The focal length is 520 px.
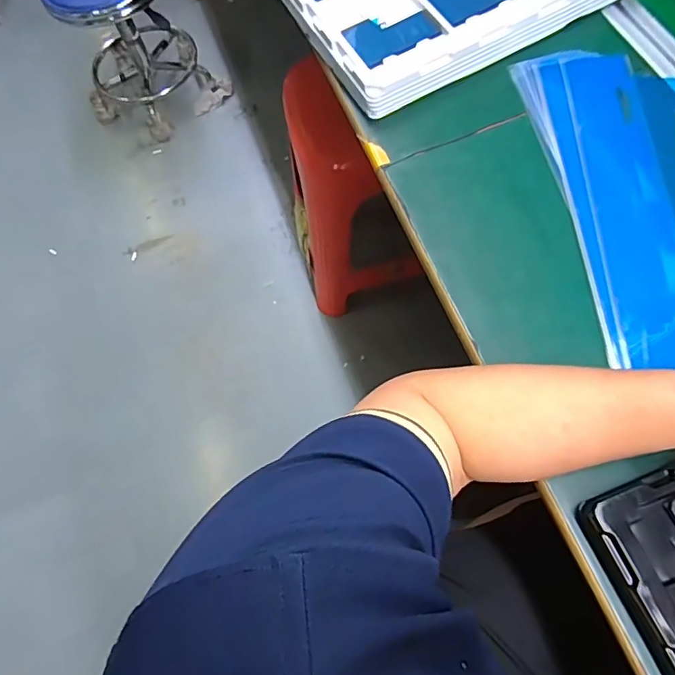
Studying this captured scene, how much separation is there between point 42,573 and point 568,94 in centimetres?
133.9

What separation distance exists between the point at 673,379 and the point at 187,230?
4.190 feet

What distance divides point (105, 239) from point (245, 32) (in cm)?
77.7

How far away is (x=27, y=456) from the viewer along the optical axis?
48.12 inches

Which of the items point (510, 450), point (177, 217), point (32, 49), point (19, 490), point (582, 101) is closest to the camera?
point (510, 450)

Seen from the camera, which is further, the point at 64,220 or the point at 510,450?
the point at 64,220

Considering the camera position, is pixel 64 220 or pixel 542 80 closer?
pixel 542 80

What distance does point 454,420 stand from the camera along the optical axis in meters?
0.364

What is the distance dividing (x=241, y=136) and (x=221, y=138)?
0.063 metres

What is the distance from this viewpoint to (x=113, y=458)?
1242 mm

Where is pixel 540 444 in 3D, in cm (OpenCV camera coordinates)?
(13.5, 7.0, 34.8)

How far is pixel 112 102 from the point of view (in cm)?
151.9

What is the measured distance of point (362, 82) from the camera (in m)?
0.514

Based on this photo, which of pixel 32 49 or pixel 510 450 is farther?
pixel 32 49

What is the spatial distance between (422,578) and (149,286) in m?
1.266

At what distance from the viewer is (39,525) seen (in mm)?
1188

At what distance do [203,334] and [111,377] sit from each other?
242mm

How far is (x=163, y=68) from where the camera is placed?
4.858 feet

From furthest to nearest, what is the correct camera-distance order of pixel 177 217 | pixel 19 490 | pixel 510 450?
1. pixel 177 217
2. pixel 19 490
3. pixel 510 450

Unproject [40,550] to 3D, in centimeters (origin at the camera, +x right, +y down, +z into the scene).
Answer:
(-67.0, 47.6, 117.8)

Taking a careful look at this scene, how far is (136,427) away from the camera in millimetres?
1258

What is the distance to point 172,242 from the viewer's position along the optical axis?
54.58 inches

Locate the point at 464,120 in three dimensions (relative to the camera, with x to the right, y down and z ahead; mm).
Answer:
(132, -227, 531)
